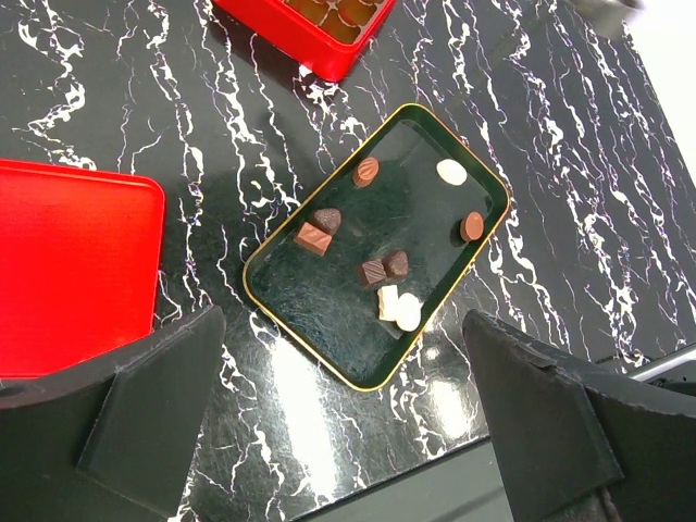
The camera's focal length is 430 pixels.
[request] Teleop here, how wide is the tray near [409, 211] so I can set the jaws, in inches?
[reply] It's about 7.2 in across.
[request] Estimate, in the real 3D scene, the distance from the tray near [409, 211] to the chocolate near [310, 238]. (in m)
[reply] Roughly 0.131 m in a straight line.
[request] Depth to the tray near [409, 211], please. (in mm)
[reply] I'd say 496 mm.
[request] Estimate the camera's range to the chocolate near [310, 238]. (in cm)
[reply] Around 43.4 cm.
